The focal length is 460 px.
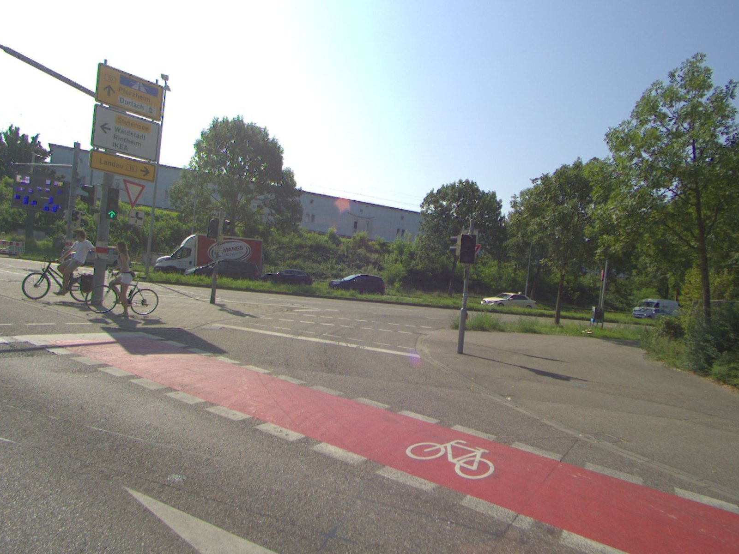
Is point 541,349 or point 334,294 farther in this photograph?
point 334,294

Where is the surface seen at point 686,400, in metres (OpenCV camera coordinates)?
(5.83, 2.20, 8.46)

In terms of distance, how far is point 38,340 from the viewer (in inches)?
275

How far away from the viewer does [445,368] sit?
32.3ft

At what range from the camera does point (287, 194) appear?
37848 mm

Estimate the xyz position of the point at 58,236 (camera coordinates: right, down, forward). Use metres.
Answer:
(-26.50, -3.30, 38.39)

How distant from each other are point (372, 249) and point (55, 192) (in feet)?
110

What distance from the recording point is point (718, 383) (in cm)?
1074

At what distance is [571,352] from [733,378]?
4541 millimetres

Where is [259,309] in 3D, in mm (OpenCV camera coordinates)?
(-4216, 1188, 17339)

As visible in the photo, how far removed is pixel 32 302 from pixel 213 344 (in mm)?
6218

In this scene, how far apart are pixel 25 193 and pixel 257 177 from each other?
19802 mm

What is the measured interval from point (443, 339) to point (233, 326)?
23.3 feet

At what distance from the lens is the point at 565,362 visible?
12.1m

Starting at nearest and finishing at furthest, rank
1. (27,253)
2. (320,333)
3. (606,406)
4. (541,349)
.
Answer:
(606,406) < (320,333) < (541,349) < (27,253)

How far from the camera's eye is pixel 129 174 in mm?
12219

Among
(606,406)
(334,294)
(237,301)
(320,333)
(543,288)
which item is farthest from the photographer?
(543,288)

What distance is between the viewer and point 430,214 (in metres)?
47.6

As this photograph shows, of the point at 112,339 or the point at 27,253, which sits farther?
the point at 27,253

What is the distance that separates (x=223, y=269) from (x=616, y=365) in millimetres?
21673

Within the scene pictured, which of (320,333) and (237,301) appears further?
(237,301)

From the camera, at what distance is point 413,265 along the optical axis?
48600 mm

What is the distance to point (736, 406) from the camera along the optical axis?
8.39 metres
